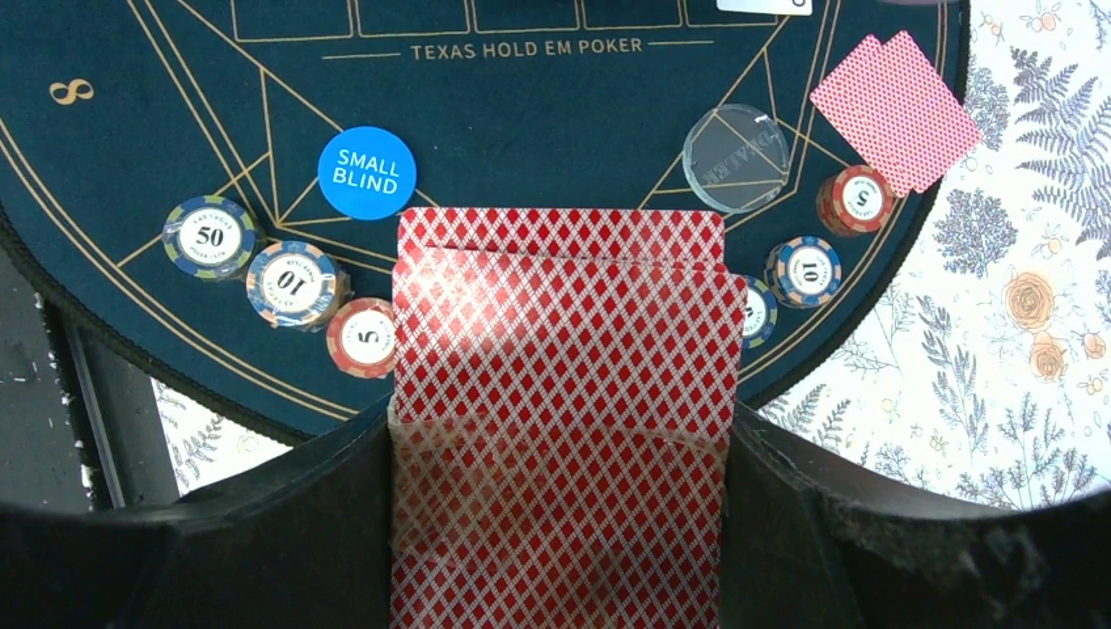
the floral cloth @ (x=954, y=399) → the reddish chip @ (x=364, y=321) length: 36.1 cm
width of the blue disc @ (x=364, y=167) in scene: 5.0 cm
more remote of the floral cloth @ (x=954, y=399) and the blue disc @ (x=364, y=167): The floral cloth
